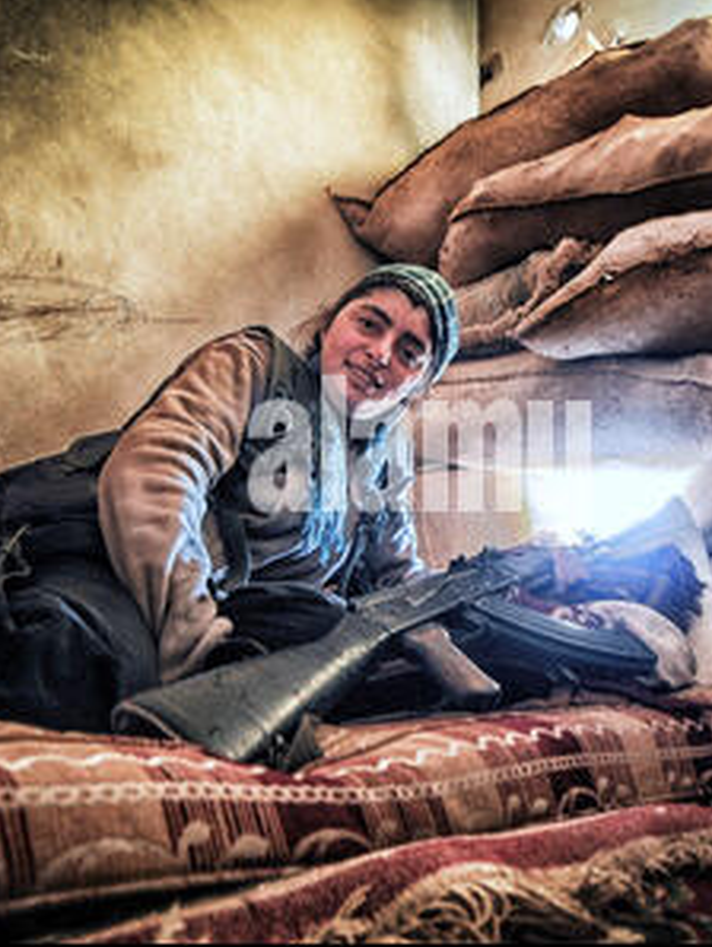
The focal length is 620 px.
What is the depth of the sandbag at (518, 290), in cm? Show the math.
Edges: (459, 313), (600, 246)
Real size ≈ 39.2 cm
Size in pixels = √((600 - 459)² + (313 - 246)²) = 156 px
Depth = focal length · real size / size in pixels = 620 · 39.2 / 156 = 155.8 cm
